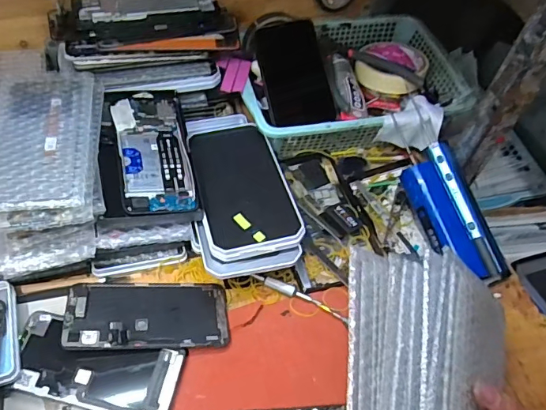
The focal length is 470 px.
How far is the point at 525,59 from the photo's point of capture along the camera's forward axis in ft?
1.402

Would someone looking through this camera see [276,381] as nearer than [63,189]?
No

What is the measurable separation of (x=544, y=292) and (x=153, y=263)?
0.415 m

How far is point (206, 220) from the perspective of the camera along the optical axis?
18.23 inches

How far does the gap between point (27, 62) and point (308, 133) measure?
34.0 cm

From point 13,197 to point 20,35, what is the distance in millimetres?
262

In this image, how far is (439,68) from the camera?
0.621 metres

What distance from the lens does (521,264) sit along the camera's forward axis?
54.3cm

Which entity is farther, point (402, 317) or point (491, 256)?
point (491, 256)

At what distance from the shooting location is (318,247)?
52.1 centimetres

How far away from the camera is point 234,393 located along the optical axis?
1.363 feet

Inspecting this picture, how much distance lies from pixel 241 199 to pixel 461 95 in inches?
11.80

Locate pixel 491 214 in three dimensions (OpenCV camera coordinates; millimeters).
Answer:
(294, 14, 668)

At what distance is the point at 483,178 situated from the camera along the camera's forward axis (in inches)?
29.37

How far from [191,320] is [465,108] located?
392 mm

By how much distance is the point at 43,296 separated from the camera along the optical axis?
1.501ft

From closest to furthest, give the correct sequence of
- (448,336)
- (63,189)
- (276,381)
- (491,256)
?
(448,336)
(63,189)
(276,381)
(491,256)

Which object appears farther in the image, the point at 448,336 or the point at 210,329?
the point at 210,329

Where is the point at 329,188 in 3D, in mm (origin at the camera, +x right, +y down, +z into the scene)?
(65, -19, 566)

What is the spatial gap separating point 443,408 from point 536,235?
1.352ft

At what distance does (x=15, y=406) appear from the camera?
0.391m

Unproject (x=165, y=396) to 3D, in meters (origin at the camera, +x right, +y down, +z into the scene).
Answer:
(-0.095, 0.169, 0.399)

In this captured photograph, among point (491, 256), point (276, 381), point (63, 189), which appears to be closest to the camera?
point (63, 189)
